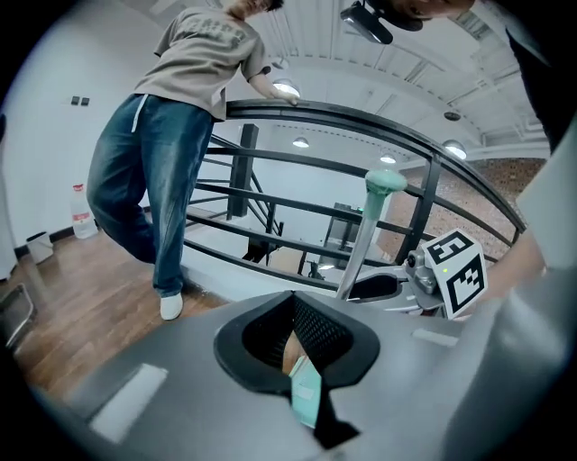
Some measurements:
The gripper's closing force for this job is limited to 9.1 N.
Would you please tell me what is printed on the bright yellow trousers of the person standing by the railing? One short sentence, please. The trousers of the person by the railing are blue, not yellow.
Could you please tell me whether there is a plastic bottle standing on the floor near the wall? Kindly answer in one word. Yes
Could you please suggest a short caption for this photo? Wide-angle gripper view beside an indoor railing
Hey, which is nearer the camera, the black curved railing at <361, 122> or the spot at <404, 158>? black curved railing at <361, 122>
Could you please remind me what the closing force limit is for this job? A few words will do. 9.1 N
